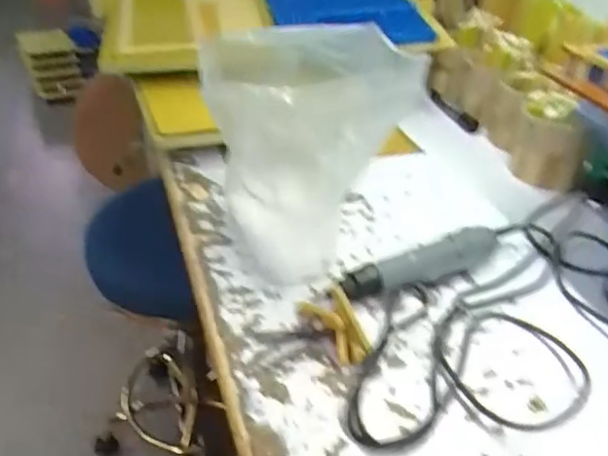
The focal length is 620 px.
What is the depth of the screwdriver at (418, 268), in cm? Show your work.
Edge pixels: (344, 292), (496, 237)
Real size across the view: about 16.6 cm
Apparent size = sqrt((496 - 344)^2 + (292 - 237)^2) = 162 px
Depth = focal length * real size / apparent size = 620 * 16.6 / 162 = 63.5 cm
